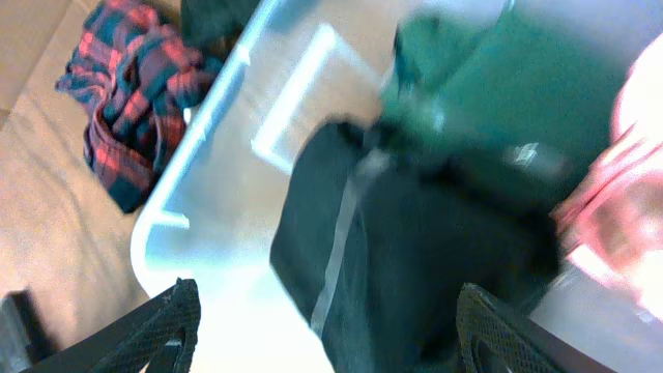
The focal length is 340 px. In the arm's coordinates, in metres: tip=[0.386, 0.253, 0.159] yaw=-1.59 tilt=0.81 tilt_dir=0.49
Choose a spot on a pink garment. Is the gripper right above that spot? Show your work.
Pink garment: pixel (608, 217)
Where the gripper would land: (383, 297)
Error right in the image: about 0.094 m
Error up in the image: about 0.037 m
Image right, in the arm's axes = (cos(yaw), sin(yaw)) = (cos(-1.59), sin(-1.59)) = (-0.019, -1.000)
Image up, in the arm's axes = (-sin(yaw), cos(yaw)) = (1.000, -0.019)
Move = error right * image right + error up * image up = 0.094 * (-0.019, -1.000) + 0.037 * (1.000, -0.019) = (0.035, -0.095) m
Target = tip + move = (0.386, 0.253) + (0.035, -0.095) = (0.421, 0.158) m
Length of the move = sqrt(0.035^2 + (-0.095)^2) = 0.101 m
Lined up (within 0.02 m)? 0.101 >= 0.02, so no
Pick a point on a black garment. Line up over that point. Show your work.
Black garment: pixel (433, 239)
Where the gripper would land: (383, 297)
Error right in the image: about 0.020 m
Error up in the image: about 0.023 m
Image right, in the arm's axes = (cos(yaw), sin(yaw)) = (cos(-1.59), sin(-1.59)) = (-0.019, -1.000)
Image up, in the arm's axes = (-sin(yaw), cos(yaw)) = (1.000, -0.019)
Move = error right * image right + error up * image up = 0.020 * (-0.019, -1.000) + 0.023 * (1.000, -0.019) = (0.023, -0.020) m
Target = tip + move = (0.386, 0.253) + (0.023, -0.020) = (0.409, 0.233) m
Length of the move = sqrt(0.023^2 + (-0.020)^2) = 0.030 m
Already lined up (within 0.02 m)? 0.030 >= 0.02, so no
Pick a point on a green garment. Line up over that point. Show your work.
Green garment: pixel (500, 92)
Where the gripper would land: (383, 297)
Error right in the image: about 0.055 m
Error up in the image: about 0.108 m
Image right, in the arm's axes = (cos(yaw), sin(yaw)) = (cos(-1.59), sin(-1.59)) = (-0.019, -1.000)
Image up, in the arm's axes = (-sin(yaw), cos(yaw)) = (1.000, -0.019)
Move = error right * image right + error up * image up = 0.055 * (-0.019, -1.000) + 0.108 * (1.000, -0.019) = (0.107, -0.057) m
Target = tip + move = (0.386, 0.253) + (0.107, -0.057) = (0.493, 0.196) m
Length of the move = sqrt(0.107^2 + (-0.057)^2) = 0.121 m
Already lined up (within 0.02 m)? 0.121 >= 0.02, so no
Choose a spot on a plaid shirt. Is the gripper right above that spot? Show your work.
Plaid shirt: pixel (137, 77)
Where the gripper would land: (383, 297)
Error right in the image: about -0.279 m
Error up in the image: about 0.210 m
Image right, in the arm's axes = (cos(yaw), sin(yaw)) = (cos(-1.59), sin(-1.59)) = (-0.019, -1.000)
Image up, in the arm's axes = (-sin(yaw), cos(yaw)) = (1.000, -0.019)
Move = error right * image right + error up * image up = -0.279 * (-0.019, -1.000) + 0.210 * (1.000, -0.019) = (0.215, 0.275) m
Target = tip + move = (0.386, 0.253) + (0.215, 0.275) = (0.601, 0.528) m
Length of the move = sqrt(0.215^2 + 0.275^2) = 0.349 m
Lined up (within 0.02 m)? 0.349 >= 0.02, so no
